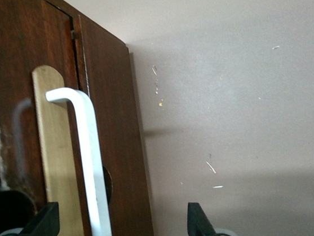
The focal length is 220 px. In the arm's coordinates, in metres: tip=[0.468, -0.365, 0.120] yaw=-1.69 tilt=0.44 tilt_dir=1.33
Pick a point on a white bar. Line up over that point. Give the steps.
White bar: pixel (87, 156)
Spot straight below the gripper: (123, 207)
Offset right in the image ≈ -0.009 m
Offset up in the image ≈ 0.043 m
Image right, in the arm's axes = (cos(yaw), sin(yaw)) = (cos(-1.69), sin(-1.69)) = (-0.119, -0.993)
Image up, in the arm's axes = (-sin(yaw), cos(yaw)) = (0.993, -0.119)
Move = offset right · image right + offset up · image up = -0.009 · (-0.119, -0.993) + 0.043 · (0.993, -0.119) = (0.044, 0.004) m
Goal = tip + move = (0.468, -0.365) + (0.044, 0.004) = (0.512, -0.361) m
Length of the move = √(0.044² + 0.004²) = 0.044 m
Lined up before moving (within 0.02 m)? 0.044 ≥ 0.02, so no
